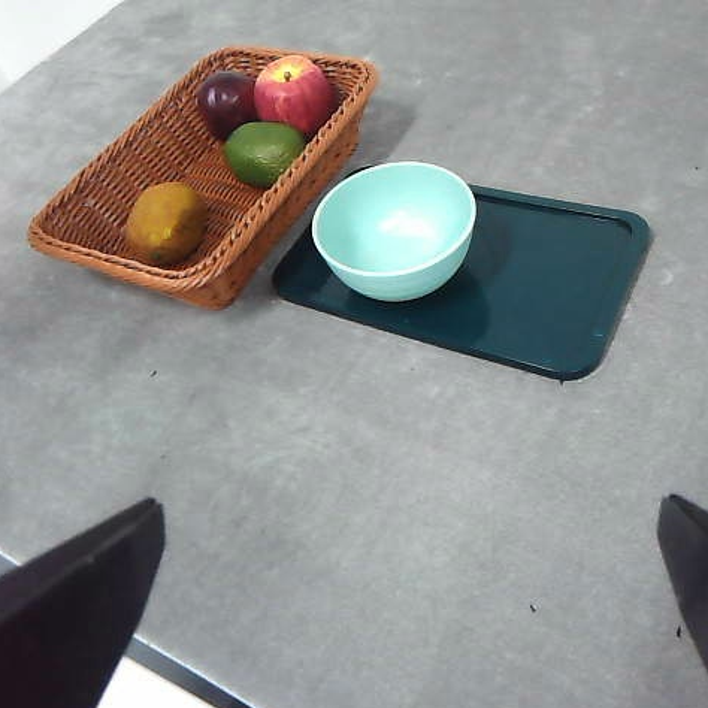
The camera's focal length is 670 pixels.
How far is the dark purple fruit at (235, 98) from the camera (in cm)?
63.3
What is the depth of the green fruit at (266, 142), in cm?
57.4
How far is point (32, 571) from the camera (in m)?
0.094
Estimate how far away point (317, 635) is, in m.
0.373
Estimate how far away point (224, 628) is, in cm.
38.4
